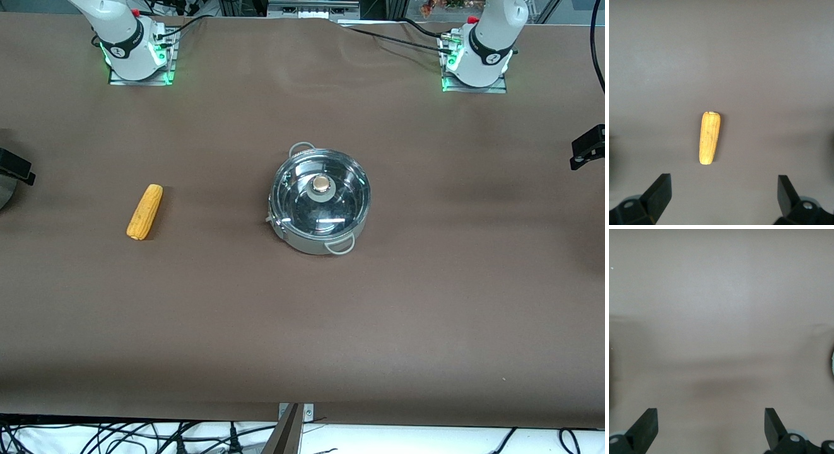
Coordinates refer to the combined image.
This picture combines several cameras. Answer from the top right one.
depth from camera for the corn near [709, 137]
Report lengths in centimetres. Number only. 49.9
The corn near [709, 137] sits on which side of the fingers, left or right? left
